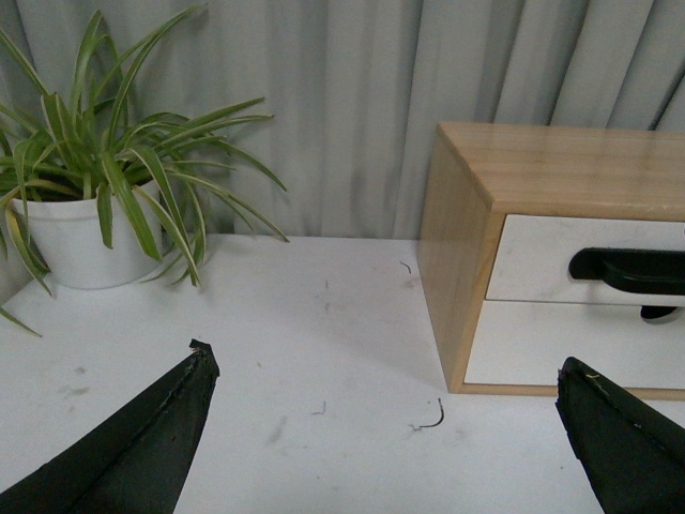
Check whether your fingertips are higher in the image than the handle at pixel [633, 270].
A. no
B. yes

A. no

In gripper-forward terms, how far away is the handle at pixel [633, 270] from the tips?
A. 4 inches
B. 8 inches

B. 8 inches

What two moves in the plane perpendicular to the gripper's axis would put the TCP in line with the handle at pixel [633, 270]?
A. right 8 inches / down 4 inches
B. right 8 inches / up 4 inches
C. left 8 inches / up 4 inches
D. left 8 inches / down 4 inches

A. right 8 inches / down 4 inches

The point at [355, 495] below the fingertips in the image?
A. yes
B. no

A. yes

